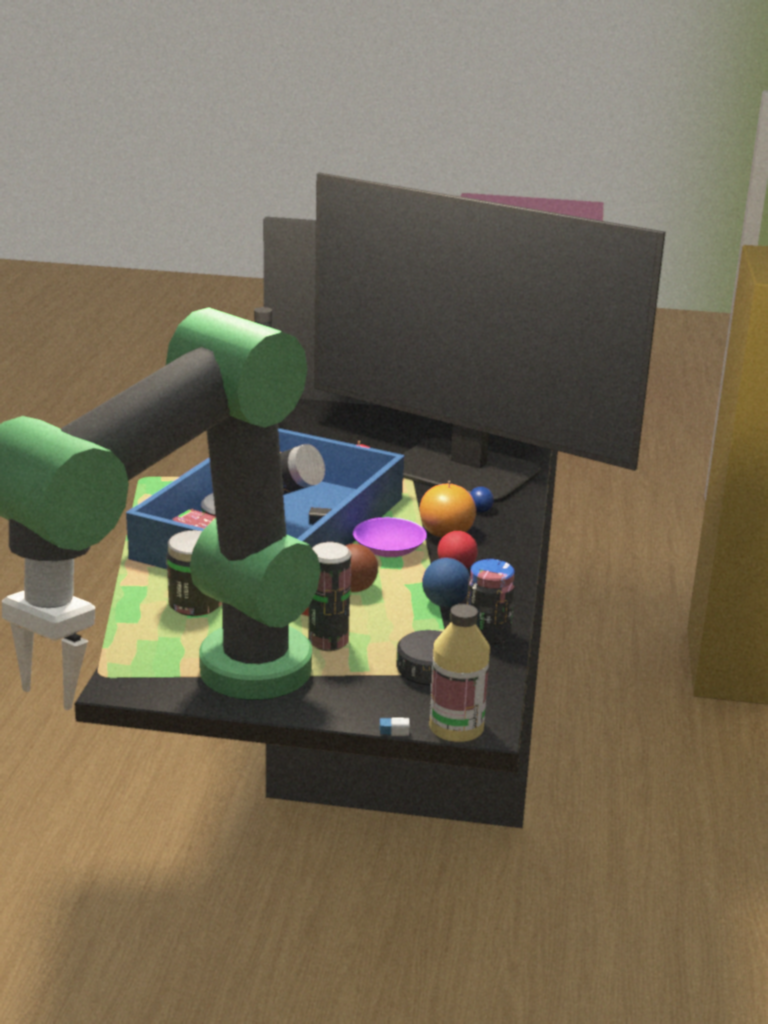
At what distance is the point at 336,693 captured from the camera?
67.94 inches

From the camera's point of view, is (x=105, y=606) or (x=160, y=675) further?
(x=105, y=606)

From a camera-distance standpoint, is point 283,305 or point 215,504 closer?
point 215,504

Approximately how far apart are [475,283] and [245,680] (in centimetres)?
81.9

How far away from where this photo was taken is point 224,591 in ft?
5.485

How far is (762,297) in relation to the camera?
9.870 feet

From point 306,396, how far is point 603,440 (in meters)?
0.664

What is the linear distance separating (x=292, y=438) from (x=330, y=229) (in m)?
0.352

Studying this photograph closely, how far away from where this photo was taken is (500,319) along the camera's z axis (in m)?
2.201

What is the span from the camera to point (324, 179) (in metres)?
2.286

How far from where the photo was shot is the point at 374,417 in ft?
8.376

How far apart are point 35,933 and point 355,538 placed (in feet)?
3.700

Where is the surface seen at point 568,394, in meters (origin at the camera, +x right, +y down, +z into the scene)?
(0.286, -0.182, 2.184)

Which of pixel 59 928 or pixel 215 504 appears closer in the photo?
pixel 215 504

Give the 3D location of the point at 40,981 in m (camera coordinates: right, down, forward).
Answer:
(-0.615, 0.841, 2.527)

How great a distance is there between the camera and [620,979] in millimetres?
2579

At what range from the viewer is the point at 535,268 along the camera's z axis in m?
2.138

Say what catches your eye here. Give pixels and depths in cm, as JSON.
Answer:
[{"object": "bowl", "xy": [390, 536], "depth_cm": 210.5}, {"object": "plug", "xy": [395, 726], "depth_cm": 163.9}]
